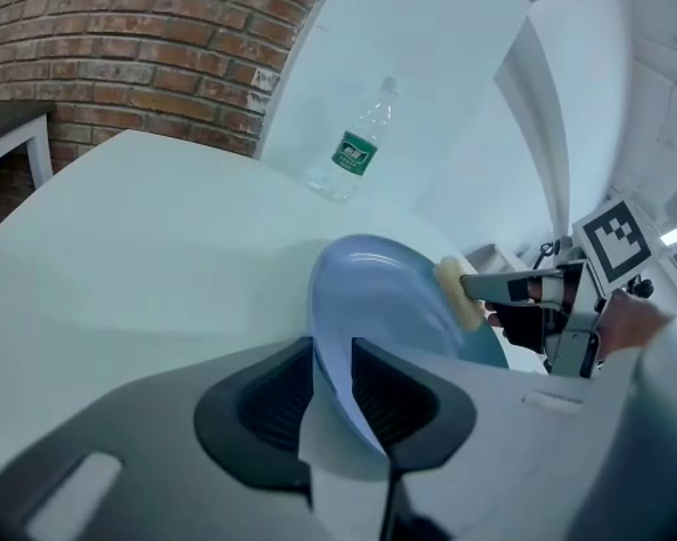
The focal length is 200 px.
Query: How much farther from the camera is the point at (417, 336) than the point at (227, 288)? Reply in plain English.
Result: By about 0.062 meters.
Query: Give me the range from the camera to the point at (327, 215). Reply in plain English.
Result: Approximately 0.308 meters.
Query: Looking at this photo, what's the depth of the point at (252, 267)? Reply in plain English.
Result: I'd estimate 0.175 meters.
